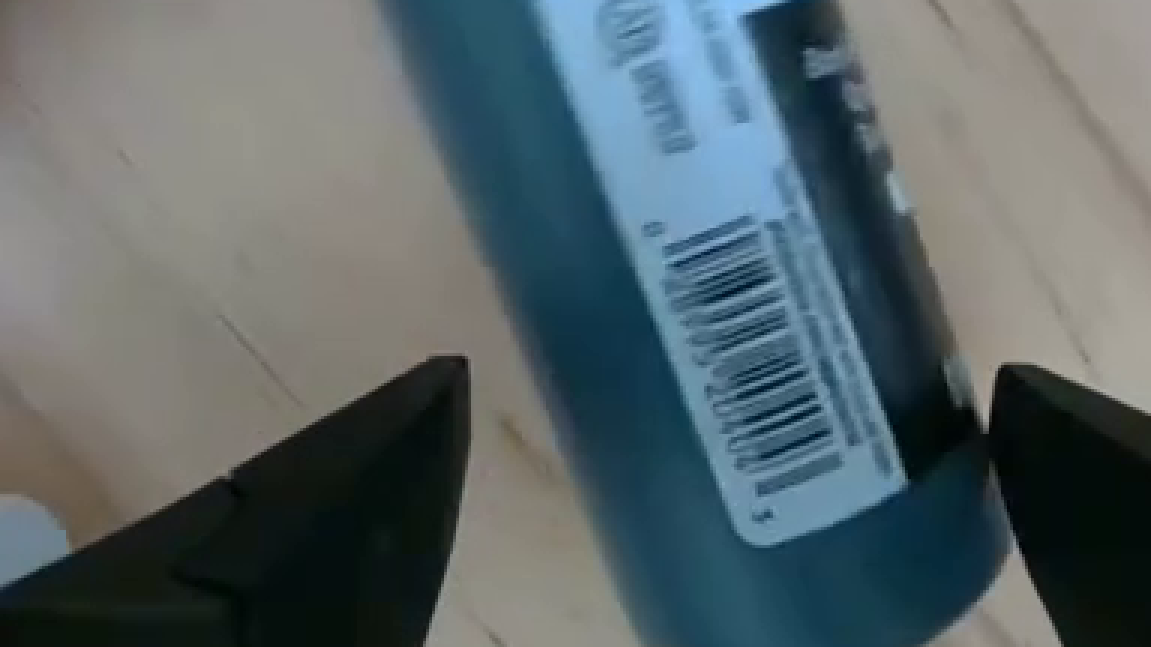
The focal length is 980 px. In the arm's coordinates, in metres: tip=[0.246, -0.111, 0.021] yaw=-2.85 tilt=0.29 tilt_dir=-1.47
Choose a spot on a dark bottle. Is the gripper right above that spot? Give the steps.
Dark bottle: pixel (642, 169)
Going straight down, the gripper lands at: (737, 401)
Gap right in the image ≈ -0.011 m
Gap up in the image ≈ 0.026 m
Image right, in the arm's axes = (cos(yaw), sin(yaw)) = (cos(-2.85), sin(-2.85)) = (-0.958, -0.287)
Image up, in the arm's axes = (-sin(yaw), cos(yaw)) = (0.287, -0.958)
Move = gap right × image right + gap up × image up = -0.011 × (-0.958, -0.287) + 0.026 × (0.287, -0.958) = (0.018, -0.022) m
Target = tip + move = (0.246, -0.111) + (0.018, -0.022) = (0.264, -0.133) m
Distance to move = √(0.018² + (-0.022)²) = 0.028 m
Lined up (within 0.02 m)? 0.028 ≥ 0.02, so no
